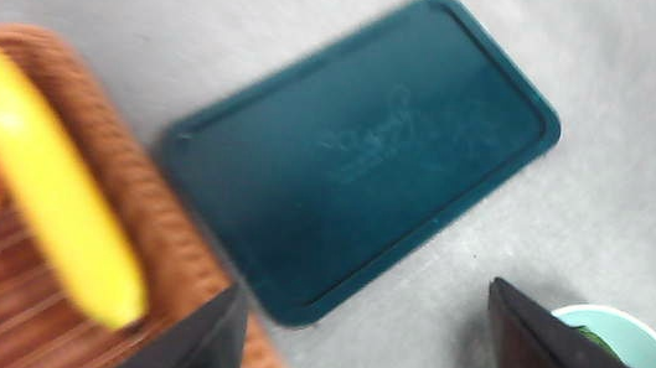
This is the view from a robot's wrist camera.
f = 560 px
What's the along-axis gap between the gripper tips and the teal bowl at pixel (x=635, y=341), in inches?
7 in ahead.

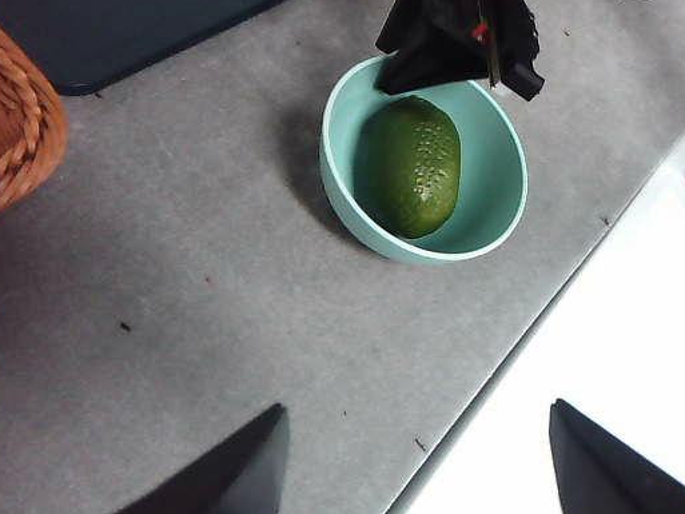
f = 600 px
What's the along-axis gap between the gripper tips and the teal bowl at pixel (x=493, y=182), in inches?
10 in ahead.

